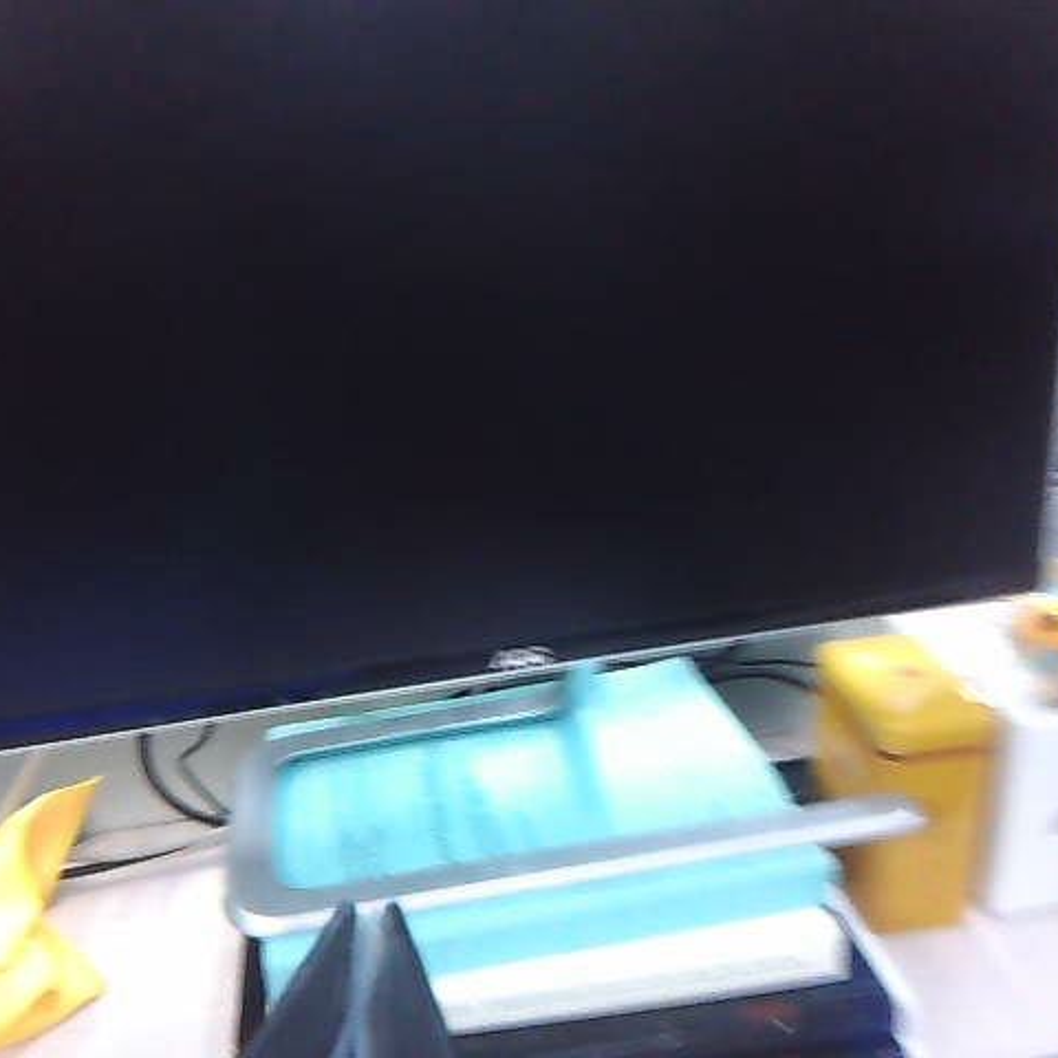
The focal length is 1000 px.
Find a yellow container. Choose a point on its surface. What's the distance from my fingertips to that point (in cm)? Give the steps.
Where the fingertips would meet: at (366, 916), depth ≈ 9.6 cm
Yellow container: at (904, 728), depth ≈ 48.9 cm
Forward = object depth − fingertip depth = 48.9 − 9.6 = 39.3 cm
Right of the fingertips ≈ 22.5 cm
Down from the fingertips ≈ 6.1 cm
Straight-line distance = √(forward² + right² + down²) = √(39.3² + 22.5² + 6.1²) = 45.7 cm
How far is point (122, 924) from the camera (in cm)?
57.8
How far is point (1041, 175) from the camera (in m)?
0.43
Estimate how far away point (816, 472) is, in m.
0.46
